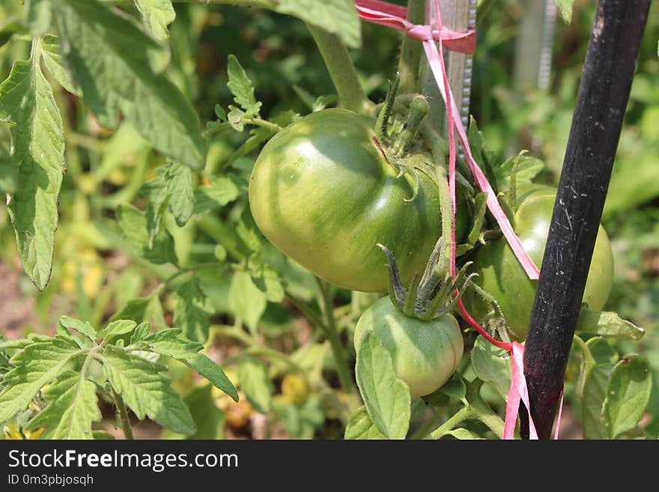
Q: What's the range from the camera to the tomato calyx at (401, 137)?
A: Approximately 18.5 in
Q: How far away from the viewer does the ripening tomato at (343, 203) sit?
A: Approximately 17.9 in
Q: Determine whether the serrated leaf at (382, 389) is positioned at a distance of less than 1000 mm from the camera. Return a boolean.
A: True
